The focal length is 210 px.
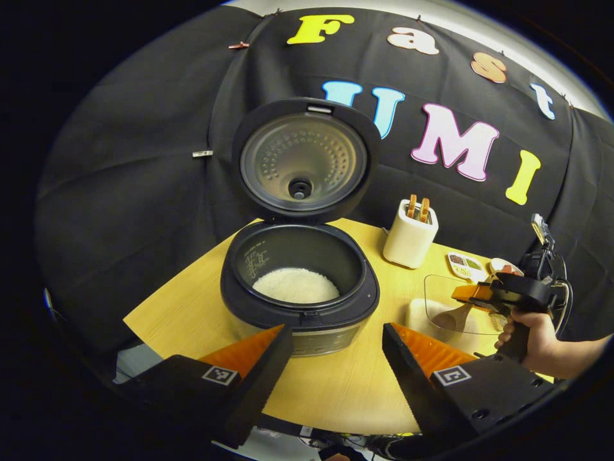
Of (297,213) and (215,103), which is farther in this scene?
(215,103)

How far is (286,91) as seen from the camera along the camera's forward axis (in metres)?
0.702

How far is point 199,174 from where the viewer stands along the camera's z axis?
84.6 centimetres

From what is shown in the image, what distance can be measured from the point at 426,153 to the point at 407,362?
0.838 meters

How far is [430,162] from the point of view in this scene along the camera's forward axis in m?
0.670

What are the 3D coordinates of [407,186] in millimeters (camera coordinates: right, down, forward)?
(402, -208, 744)

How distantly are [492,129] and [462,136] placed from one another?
0.598 feet

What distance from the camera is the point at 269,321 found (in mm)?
203

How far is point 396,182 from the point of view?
75.2 cm

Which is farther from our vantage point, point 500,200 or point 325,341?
point 500,200

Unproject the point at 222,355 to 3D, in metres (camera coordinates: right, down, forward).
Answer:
(-0.053, 0.080, 0.091)

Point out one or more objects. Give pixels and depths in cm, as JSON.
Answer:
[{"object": "worktop", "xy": [338, 384], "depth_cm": 23.3}, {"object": "rice cooker", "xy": [300, 288], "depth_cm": 37.0}]

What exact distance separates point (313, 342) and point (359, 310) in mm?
79

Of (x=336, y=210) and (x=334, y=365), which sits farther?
(x=336, y=210)

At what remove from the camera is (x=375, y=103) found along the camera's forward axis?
634mm

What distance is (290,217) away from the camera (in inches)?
15.25

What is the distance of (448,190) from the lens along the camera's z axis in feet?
2.259

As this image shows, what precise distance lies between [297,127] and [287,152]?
2.01 inches
